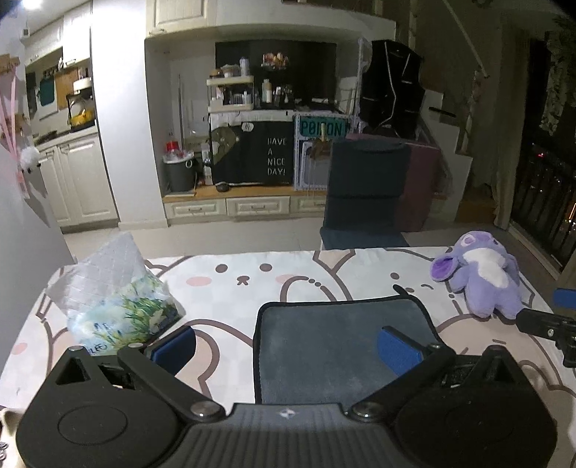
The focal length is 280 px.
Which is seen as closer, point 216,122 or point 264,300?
point 264,300

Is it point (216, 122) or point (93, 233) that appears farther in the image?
point (93, 233)

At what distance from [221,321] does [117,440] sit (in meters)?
0.402

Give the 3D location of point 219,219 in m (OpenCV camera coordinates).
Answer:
(-0.536, -0.122, 2.138)

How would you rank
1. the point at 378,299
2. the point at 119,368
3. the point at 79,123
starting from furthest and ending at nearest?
the point at 79,123 → the point at 378,299 → the point at 119,368

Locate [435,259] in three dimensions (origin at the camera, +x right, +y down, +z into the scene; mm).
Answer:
(327, 49, 550)

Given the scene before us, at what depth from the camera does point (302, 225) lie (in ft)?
7.051

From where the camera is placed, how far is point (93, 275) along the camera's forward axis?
0.306 m

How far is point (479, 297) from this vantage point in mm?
414

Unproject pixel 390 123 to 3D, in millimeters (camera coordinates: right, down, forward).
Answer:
(731, -817, 1792)

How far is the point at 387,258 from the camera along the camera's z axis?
57.9cm

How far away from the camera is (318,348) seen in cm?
37.1

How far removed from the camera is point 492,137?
2.239 meters

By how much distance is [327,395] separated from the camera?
294 millimetres

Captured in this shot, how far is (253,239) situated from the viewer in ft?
6.460

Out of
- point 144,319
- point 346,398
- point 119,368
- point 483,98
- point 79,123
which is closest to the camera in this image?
point 119,368

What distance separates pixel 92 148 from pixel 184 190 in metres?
0.865

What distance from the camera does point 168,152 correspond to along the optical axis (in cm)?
195.4

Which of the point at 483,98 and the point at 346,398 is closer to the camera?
the point at 346,398

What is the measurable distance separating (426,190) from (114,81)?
241.8 cm

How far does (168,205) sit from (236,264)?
1.721 meters

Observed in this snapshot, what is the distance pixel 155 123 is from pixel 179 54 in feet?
2.186

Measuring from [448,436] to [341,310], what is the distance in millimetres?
410
